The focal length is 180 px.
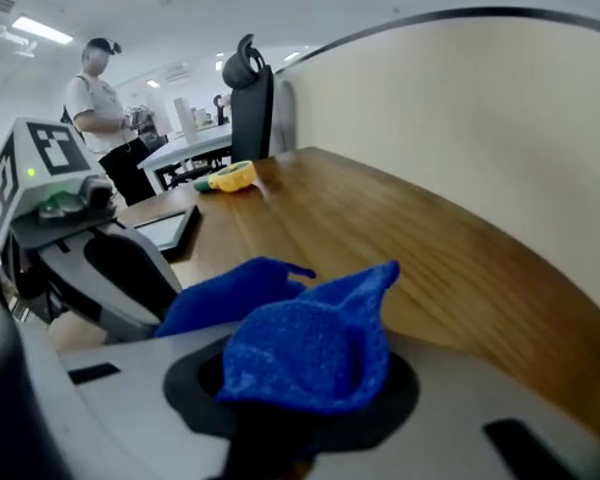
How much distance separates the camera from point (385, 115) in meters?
0.267

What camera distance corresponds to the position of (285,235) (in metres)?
0.221

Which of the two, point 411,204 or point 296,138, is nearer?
point 411,204

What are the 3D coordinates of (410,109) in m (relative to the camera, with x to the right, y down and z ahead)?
(0.175, -0.201, 0.222)

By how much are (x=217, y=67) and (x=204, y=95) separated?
0.761m

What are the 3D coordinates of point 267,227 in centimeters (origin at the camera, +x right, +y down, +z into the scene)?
(-4.3, -1.7, 24.0)

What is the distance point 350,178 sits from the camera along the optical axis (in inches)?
12.60

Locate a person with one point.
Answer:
[101, 91]

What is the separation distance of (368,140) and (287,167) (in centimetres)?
19.1

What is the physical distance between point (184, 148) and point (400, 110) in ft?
3.883

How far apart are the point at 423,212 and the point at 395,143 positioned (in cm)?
14.4

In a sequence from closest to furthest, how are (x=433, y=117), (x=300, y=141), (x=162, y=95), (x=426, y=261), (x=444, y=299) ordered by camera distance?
(x=444, y=299) < (x=426, y=261) < (x=433, y=117) < (x=300, y=141) < (x=162, y=95)

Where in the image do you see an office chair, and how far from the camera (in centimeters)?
(249, 91), 56.4 centimeters

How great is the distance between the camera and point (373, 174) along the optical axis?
1.049ft

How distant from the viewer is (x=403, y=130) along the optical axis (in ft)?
0.829

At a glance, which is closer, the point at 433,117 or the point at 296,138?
the point at 433,117

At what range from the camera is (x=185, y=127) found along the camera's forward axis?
105.4cm

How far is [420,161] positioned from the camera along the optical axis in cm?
25.0

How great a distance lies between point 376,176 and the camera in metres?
0.316

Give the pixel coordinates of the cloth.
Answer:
(306, 341)
